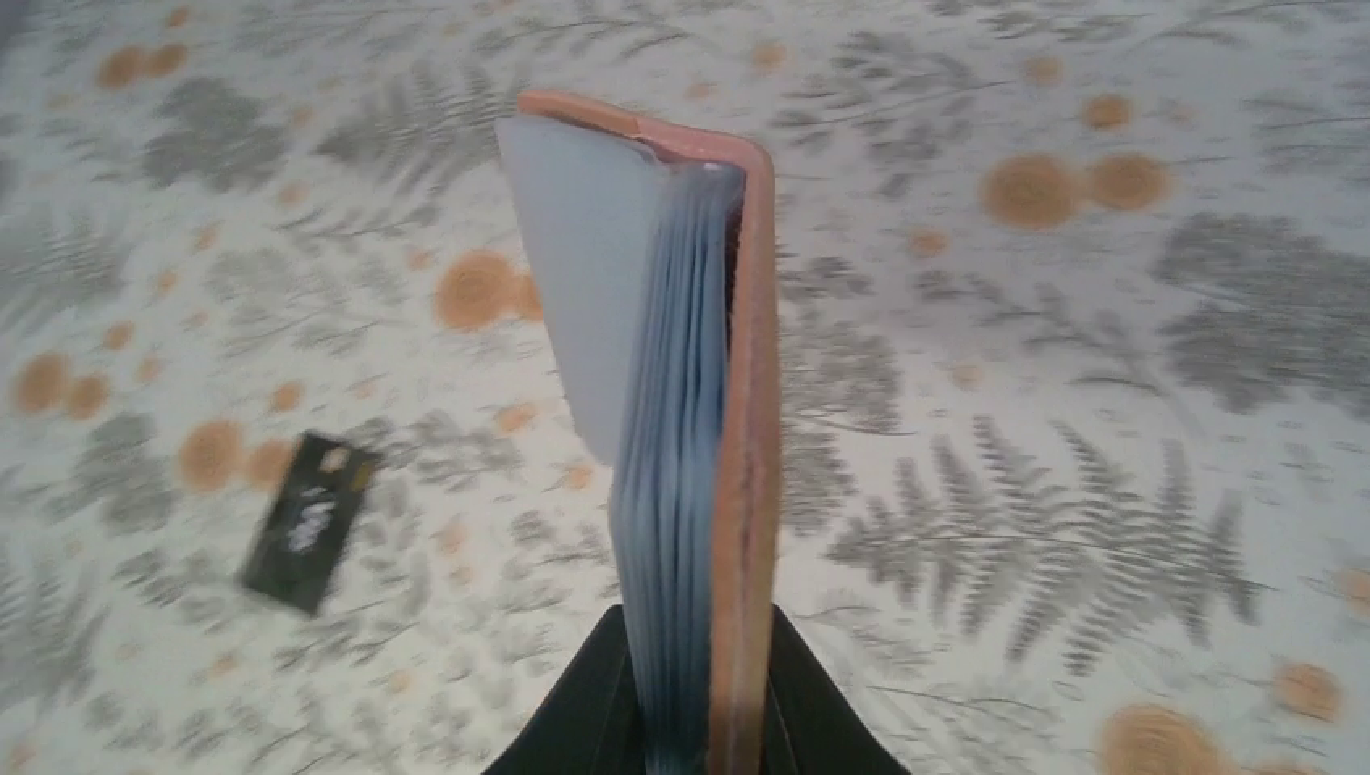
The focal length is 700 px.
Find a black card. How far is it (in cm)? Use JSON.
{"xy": [301, 540], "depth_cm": 34.9}
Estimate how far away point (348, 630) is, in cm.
32.9
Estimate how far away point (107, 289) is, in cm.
43.1
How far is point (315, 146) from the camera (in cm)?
42.8
